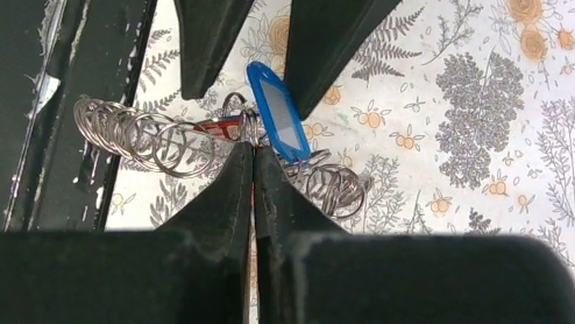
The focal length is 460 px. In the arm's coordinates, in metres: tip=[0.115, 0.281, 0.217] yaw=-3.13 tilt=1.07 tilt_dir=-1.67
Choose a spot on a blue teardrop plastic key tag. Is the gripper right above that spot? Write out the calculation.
Blue teardrop plastic key tag: pixel (282, 122)
Spot straight below the gripper: (204, 172)
Error right in the image ≈ 0.011 m
Error up in the image ≈ 0.013 m
Image right, in the arm's axes = (cos(yaw), sin(yaw)) = (cos(-3.13), sin(-3.13)) = (-1.000, -0.012)
Image up, in the arm's axes = (-sin(yaw), cos(yaw)) = (0.012, -1.000)
Move = error right * image right + error up * image up = 0.011 * (-1.000, -0.012) + 0.013 * (0.012, -1.000) = (-0.011, -0.013) m
New position = tip + move = (0.115, 0.281) + (-0.011, -0.013) = (0.104, 0.268) m
Length of the move = sqrt((-0.011)^2 + (-0.013)^2) = 0.017 m
Lined up (within 0.02 m)? 0.017 < 0.02, so yes
